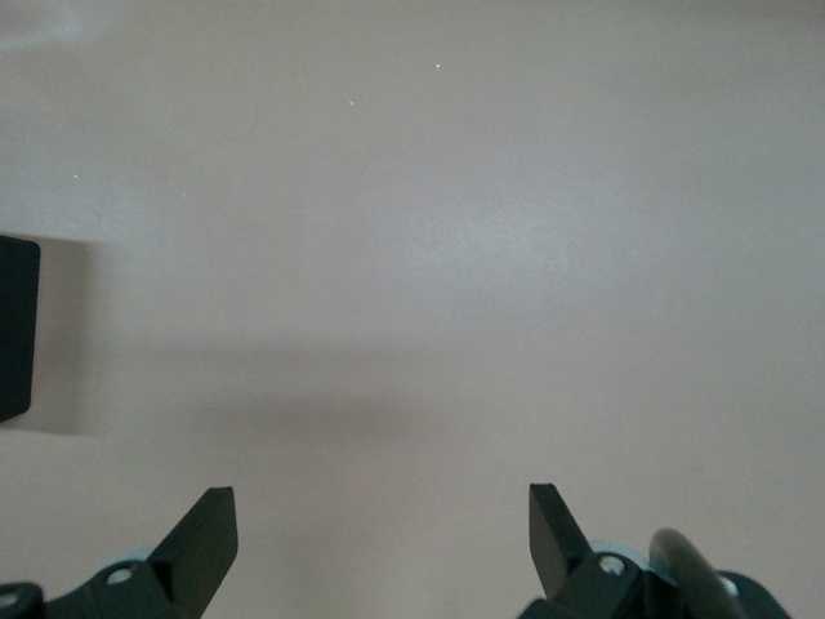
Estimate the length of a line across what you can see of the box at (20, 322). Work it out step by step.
Actual size ~ 22.5 cm
Edge pixels: (20, 239), (20, 414)
Size in pixels = 414 - 239 = 175 px
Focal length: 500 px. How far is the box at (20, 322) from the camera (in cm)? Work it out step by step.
Depth = focal length * actual size / size in pixels = 500 * 22.5 / 175 = 64.3 cm
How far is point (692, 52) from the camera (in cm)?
60.1
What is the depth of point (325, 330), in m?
0.63
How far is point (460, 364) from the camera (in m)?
0.63
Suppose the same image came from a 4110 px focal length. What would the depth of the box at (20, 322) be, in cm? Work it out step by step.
Depth = focal length * actual size / size in pixels = 4110 * 22.5 / 175 = 528.4 cm
